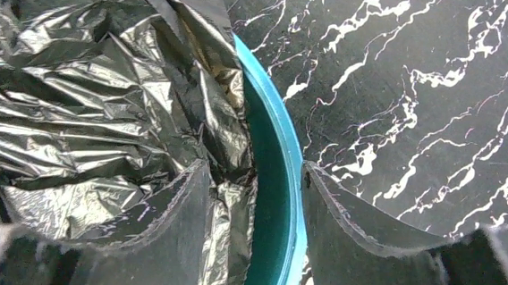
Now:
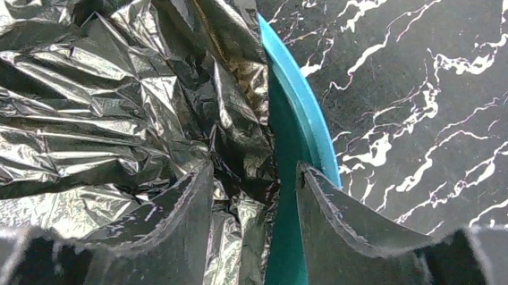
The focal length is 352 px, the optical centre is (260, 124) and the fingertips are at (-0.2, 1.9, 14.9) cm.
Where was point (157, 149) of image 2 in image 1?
[158, 147]
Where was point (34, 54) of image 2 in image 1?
[59, 71]
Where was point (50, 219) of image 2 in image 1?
[69, 209]
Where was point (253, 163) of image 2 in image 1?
[235, 154]
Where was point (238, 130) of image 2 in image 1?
[221, 127]
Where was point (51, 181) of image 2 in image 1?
[70, 176]
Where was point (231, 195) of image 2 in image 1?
[218, 183]
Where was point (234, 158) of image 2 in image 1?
[219, 150]
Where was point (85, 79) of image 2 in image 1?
[99, 89]
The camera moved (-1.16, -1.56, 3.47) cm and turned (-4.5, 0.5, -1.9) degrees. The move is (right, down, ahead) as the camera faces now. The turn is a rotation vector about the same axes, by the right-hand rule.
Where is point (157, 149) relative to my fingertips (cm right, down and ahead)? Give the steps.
Match in image 1: (158, 147)
Lens distortion: small
Without the rotation = (158, 147) rotated by (4.5, -0.5, 1.9) degrees = (155, 116)
Disparity in y = 116 - 149 = -33 px
Pixels from centre = 116 - 124 = -8 px
Depth = (focal length * move down - pixels from centre * move ahead) / disparity = (352 * (-1.56) - (-8) * 3.47) / (-33) = (-549.12 - (-27.76)) / (-33) = -521.36 / (-33) = 15.8 cm
Right of the camera = (x - centre x) * depth / focal length = (157 - 260) * 15.8 / 352 = -4.6 cm
Down from the camera = (y - centre y) * depth / focal length = (149 - 124) * 15.8 / 352 = 1.1 cm
Offset = (right, down, depth) - fingertips = (-4.6, 1.1, 15.8) - (-0.2, 1.9, 14.9) = (-4.4, -0.8, 0.9) cm
Is that point where the fingertips would close? maybe
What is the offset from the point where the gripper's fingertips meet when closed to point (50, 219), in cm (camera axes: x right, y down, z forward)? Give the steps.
Match in image 1: (69, 209)
Lens distortion: small
Without the rotation = (69, 209) rotated by (4.5, -0.5, 1.9) degrees = (66, 174)
Disparity in y = 174 - 219 = -45 px
Pixels from centre = 174 - 124 = 50 px
Depth = (focal length * move down - pixels from centre * move ahead) / disparity = (352 * (-1.56) - 50 * 3.47) / (-45) = (-549.12 - 173.5) / (-45) = -722.62 / (-45) = 16.1 cm
Right of the camera = (x - centre x) * depth / focal length = (50 - 260) * 16.1 / 352 = -9.6 cm
Down from the camera = (y - centre y) * depth / focal length = (219 - 124) * 16.1 / 352 = 4.3 cm
Offset = (right, down, depth) - fingertips = (-9.6, 4.3, 16.1) - (-0.2, 1.9, 14.9) = (-9.4, 2.4, 1.2) cm
Is that point where the fingertips would close? no
